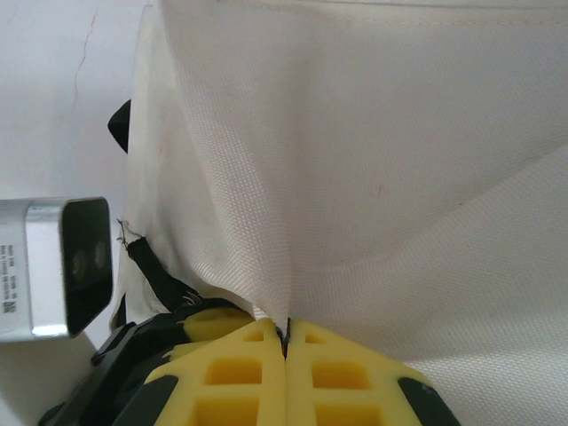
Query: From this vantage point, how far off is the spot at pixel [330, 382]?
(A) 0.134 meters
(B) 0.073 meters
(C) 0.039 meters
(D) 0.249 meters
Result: B
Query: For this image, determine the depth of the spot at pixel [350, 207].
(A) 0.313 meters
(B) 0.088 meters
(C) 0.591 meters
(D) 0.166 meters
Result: D
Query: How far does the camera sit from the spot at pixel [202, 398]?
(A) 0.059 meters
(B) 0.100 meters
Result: A
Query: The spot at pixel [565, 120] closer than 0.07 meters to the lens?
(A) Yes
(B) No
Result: B
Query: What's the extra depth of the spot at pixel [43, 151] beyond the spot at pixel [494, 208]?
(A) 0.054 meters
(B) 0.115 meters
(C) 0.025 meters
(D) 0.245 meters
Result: D
